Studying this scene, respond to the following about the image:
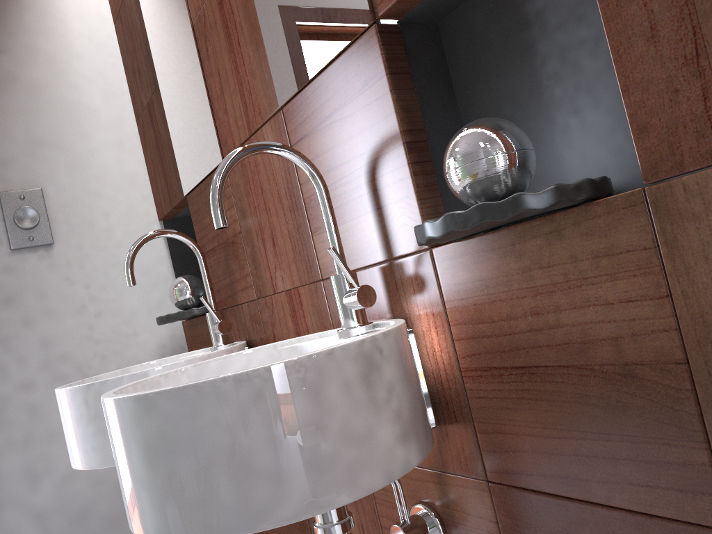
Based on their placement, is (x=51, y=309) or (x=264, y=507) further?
(x=51, y=309)

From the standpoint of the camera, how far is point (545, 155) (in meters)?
0.79

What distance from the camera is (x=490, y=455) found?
80cm

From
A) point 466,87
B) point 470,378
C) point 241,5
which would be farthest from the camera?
point 241,5

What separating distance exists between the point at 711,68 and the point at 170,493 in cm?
65

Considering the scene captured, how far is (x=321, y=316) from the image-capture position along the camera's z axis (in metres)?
1.12

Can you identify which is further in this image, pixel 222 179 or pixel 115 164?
pixel 115 164

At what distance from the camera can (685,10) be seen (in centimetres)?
50

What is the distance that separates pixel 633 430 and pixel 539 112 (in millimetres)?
397

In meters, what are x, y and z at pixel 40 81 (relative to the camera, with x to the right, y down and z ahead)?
(-0.92, -0.54, 1.80)

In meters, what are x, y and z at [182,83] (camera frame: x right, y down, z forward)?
(-0.42, -0.45, 1.50)

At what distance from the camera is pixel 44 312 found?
5.62 feet

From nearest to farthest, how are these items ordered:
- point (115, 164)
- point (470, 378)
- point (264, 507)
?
point (264, 507) < point (470, 378) < point (115, 164)

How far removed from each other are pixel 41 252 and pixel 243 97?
0.88 meters

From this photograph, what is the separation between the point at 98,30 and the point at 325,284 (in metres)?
1.34

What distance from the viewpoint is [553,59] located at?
75 centimetres

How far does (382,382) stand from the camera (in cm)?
72

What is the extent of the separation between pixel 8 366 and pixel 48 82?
82cm

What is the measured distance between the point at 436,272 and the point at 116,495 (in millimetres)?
1353

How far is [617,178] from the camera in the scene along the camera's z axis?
706 millimetres

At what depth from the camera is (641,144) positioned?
1.81 ft

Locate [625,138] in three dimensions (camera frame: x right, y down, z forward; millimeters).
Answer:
(302, -144, 690)

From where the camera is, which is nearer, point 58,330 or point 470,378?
point 470,378
